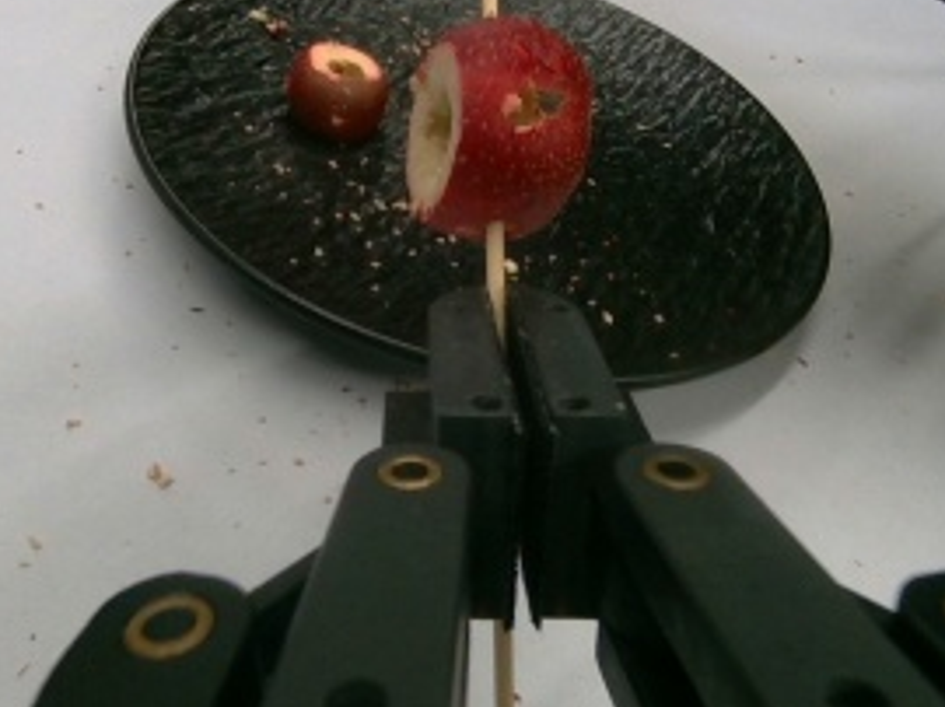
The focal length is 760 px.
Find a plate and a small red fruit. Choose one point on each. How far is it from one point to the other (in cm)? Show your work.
Plate: pixel (684, 246), depth ≈ 21.9 cm
Small red fruit: pixel (498, 117), depth ≈ 8.5 cm
Difference in the image plane ≈ 6.7 cm
Depth difference = 21.9 - 8.5 = 13.4 cm
Total distance = sqrt(difference in the image plane^2 + depth difference^2) = sqrt(6.7^2 + 13.4^2) = 15.0 cm
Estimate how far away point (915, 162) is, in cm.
31.0
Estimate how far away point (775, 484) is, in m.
0.18
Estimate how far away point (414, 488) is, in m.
0.07
